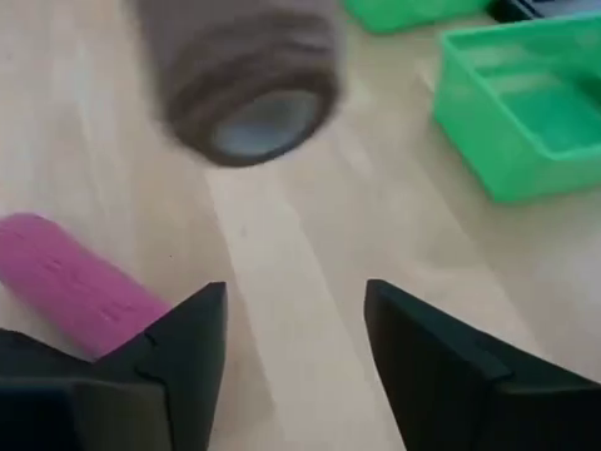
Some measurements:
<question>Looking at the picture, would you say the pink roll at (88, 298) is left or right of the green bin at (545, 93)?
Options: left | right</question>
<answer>left</answer>
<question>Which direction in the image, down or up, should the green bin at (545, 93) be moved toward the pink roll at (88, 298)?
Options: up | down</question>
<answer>down</answer>
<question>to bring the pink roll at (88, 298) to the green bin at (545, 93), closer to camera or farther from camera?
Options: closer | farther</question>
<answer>farther</answer>
